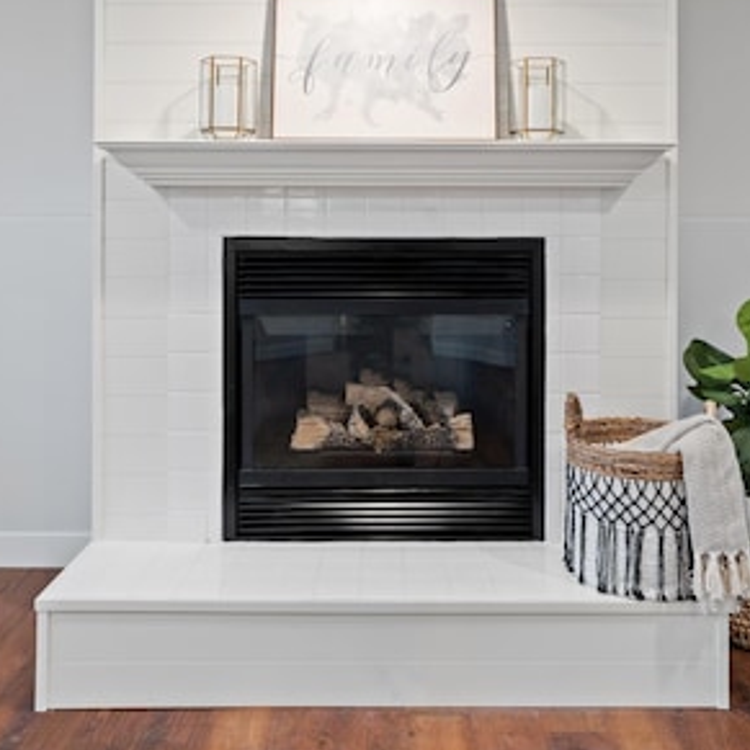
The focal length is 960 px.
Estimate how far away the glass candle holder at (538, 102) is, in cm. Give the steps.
Endpoints: (537, 56), (537, 137)
Physical size ≈ 23.0 cm
Apparent size = 137 − 56 = 81 px
Depth = focal length × physical size / apparent size = 960 × 23.0 / 81 = 272.6 cm
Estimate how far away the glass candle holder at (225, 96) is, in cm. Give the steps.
Endpoints: (228, 55), (228, 137)
Physical size ≈ 23.0 cm
Apparent size = 137 − 55 = 82 px
Depth = focal length × physical size / apparent size = 960 × 23.0 / 82 = 269.3 cm
